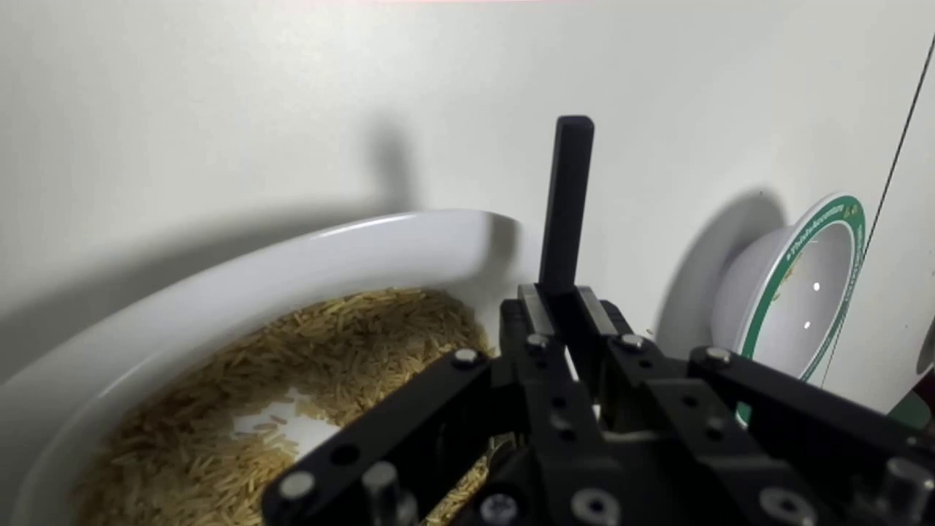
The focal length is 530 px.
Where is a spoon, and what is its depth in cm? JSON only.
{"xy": [567, 197], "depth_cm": 15.6}
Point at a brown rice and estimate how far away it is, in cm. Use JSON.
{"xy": [351, 344], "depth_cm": 18.8}
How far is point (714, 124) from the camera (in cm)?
30.2
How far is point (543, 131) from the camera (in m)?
0.226
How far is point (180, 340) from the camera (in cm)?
14.6
